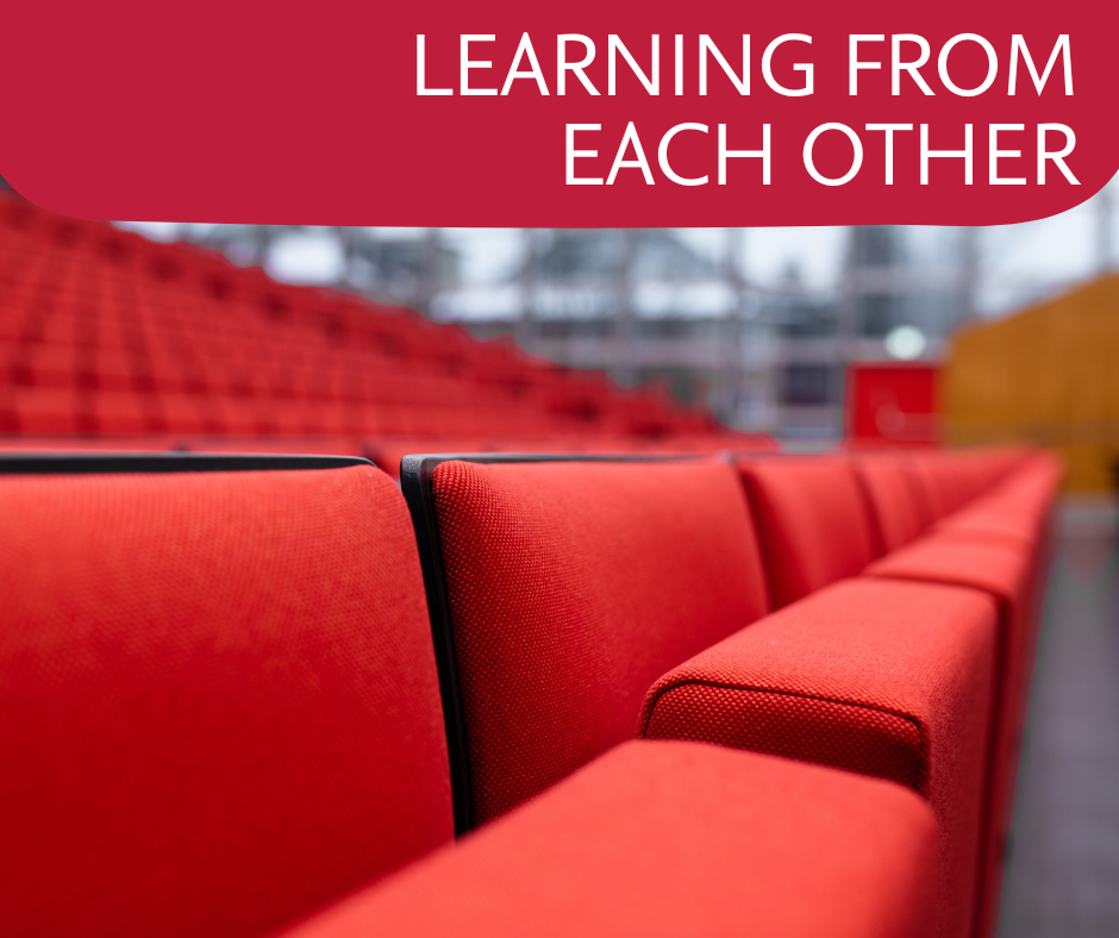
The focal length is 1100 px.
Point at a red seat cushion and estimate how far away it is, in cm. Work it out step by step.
Location: (582, 602)
Endpoints: (475, 817), (704, 460)
Size in the image = sqrt((704 - 475)**2 + (817 - 460)**2) = 424 px
Actual size ~ 40.5 cm
Depth = focal length * actual size / size in the image = 1100 * 40.5 / 424 = 105.1 cm
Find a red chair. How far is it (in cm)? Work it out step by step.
Location: (807, 523)
Endpoints: (788, 457), (827, 585)
Size in the image = sqrt((827 - 788)**2 + (585 - 457)**2) = 134 px
Actual size ~ 20.6 cm
Depth = focal length * actual size / size in the image = 1100 * 20.6 / 134 = 169.1 cm
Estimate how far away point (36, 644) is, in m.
0.721
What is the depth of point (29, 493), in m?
0.746
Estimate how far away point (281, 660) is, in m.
0.808
